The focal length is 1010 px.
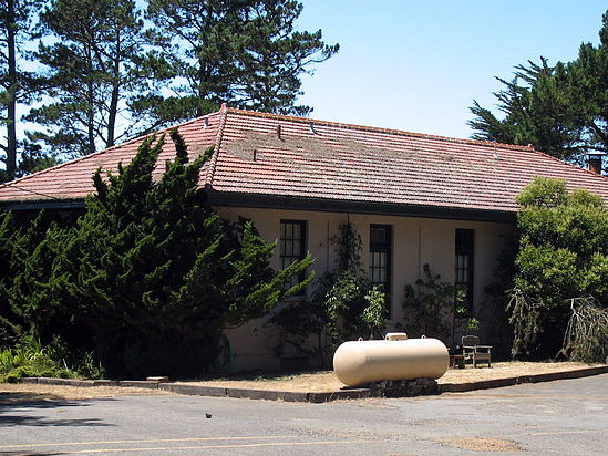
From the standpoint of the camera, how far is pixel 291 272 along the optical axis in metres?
19.6

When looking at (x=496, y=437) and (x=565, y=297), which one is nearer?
(x=496, y=437)

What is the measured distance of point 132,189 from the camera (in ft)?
64.6

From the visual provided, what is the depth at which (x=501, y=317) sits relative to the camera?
25.3 metres

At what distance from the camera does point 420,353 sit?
58.2 ft

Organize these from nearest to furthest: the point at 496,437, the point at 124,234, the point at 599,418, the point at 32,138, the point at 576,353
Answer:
the point at 496,437
the point at 599,418
the point at 124,234
the point at 576,353
the point at 32,138

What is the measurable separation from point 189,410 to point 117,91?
30.5 m

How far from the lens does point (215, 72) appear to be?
4415 centimetres

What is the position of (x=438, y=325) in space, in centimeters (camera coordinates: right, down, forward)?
(317, 232, 2371)

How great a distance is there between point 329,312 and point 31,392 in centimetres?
648

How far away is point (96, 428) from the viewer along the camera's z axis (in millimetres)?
12354

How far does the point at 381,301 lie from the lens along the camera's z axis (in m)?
21.9

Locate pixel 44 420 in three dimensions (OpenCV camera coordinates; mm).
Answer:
(-3418, 2536, 13407)

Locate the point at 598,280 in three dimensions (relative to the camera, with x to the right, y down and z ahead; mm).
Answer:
(6841, 1222, 23181)

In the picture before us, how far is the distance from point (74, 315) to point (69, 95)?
2489cm

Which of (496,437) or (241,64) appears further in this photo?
(241,64)

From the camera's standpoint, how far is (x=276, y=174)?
2216 cm

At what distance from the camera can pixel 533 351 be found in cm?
2484

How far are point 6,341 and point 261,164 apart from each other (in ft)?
22.3

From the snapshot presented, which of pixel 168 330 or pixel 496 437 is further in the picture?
pixel 168 330

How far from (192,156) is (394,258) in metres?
5.25

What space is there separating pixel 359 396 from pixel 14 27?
1121 inches

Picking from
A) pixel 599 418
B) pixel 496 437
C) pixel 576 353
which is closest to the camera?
pixel 496 437
